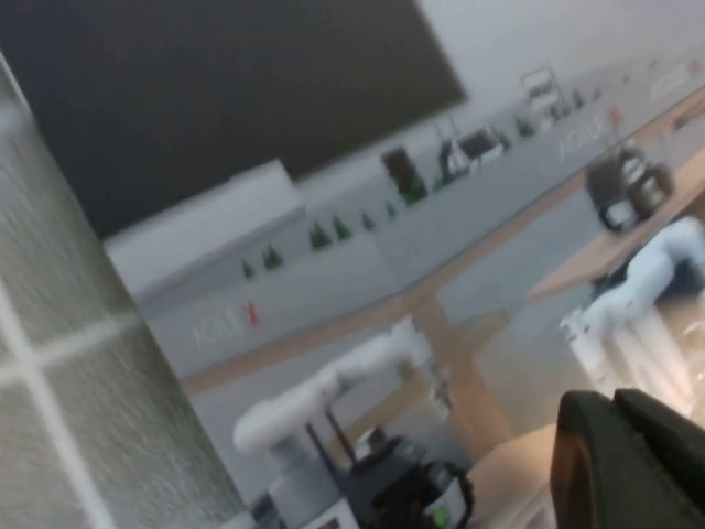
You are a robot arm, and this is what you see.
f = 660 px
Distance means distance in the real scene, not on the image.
Any idea how far the point at (599,256) is from the point at (584,122)?
That's roughly 3 cm.

What's the distance from my viewpoint to the point at (584,122)?
The camera is 17 cm from the point at (584,122).

So how far away from us is the point at (488,346) in this picture?
It's about 14 cm away.

Distance of the point at (599,256) from the lens?
Approximately 16 cm.

